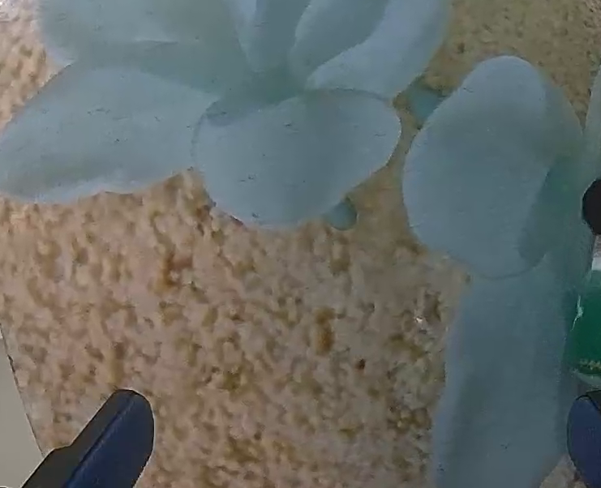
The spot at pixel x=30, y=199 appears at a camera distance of 159 mm.
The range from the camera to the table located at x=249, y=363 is 161 mm.
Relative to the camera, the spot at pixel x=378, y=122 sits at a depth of 172 mm.
